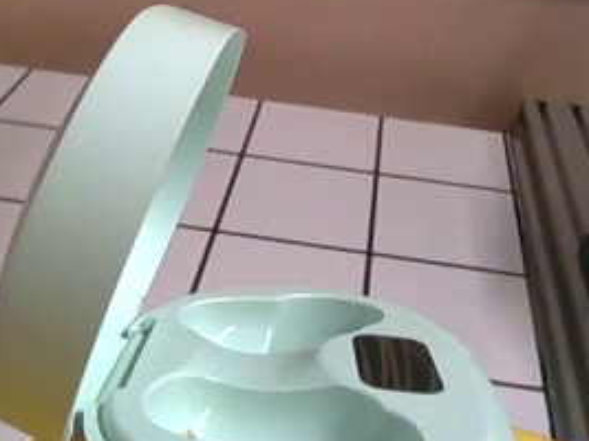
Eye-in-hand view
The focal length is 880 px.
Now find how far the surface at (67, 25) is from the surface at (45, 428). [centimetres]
75 centimetres
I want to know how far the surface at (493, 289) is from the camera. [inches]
21 inches
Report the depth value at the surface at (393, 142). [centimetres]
68 centimetres
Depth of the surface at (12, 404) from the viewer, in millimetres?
74 millimetres
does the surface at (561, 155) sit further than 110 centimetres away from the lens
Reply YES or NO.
NO
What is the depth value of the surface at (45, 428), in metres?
0.07 metres
